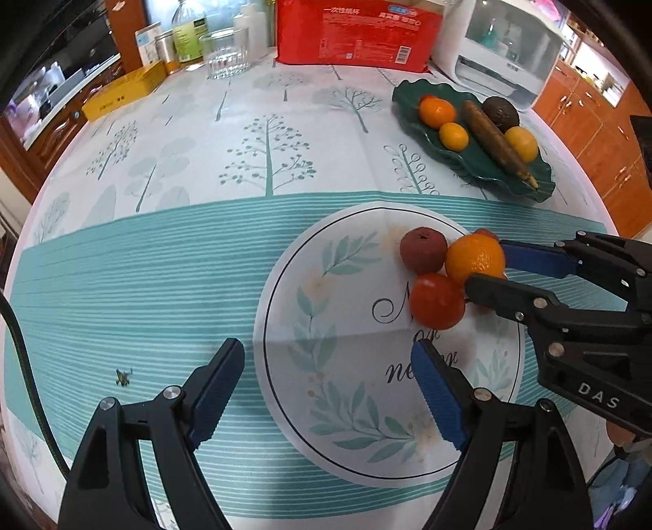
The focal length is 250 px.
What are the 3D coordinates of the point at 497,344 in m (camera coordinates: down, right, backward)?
(0.051, 0.128, -0.149)

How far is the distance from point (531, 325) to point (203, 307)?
7.24 inches

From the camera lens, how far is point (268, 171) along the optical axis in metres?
0.197

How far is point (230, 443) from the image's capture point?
0.382 feet

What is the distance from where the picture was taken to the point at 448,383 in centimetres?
7.6

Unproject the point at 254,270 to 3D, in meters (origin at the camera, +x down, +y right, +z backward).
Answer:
(-0.004, -0.046, -0.161)

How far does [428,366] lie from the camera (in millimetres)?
93

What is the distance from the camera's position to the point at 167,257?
16.1 cm

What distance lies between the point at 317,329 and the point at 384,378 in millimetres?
50

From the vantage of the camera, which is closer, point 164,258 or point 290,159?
point 164,258

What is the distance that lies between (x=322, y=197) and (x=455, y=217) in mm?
115

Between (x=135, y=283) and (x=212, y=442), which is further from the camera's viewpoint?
(x=135, y=283)

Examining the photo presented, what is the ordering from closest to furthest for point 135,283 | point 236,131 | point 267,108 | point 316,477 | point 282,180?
1. point 316,477
2. point 135,283
3. point 282,180
4. point 236,131
5. point 267,108

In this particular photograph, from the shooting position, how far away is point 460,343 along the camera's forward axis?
0.489 ft

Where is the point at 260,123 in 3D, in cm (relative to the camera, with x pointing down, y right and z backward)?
(-16.4, -6.9, -22.7)

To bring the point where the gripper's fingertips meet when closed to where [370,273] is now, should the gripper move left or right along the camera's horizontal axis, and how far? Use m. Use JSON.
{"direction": "right", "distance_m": 0.031}

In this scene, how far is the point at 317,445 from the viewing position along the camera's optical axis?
0.395ft

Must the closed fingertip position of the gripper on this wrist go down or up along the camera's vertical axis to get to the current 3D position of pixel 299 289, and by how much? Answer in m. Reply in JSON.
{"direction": "up", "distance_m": 0.026}

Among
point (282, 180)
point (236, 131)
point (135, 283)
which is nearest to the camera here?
point (135, 283)

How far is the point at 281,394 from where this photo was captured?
13.2cm

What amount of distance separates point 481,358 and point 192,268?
21.4 cm

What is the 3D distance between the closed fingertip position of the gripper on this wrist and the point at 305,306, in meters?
0.030

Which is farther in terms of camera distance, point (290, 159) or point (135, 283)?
point (290, 159)

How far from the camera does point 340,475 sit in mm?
113

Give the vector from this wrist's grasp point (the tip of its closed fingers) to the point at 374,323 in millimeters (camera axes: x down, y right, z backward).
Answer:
(-5, 31, -21)

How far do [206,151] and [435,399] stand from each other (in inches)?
10.50

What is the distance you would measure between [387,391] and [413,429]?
3.2cm
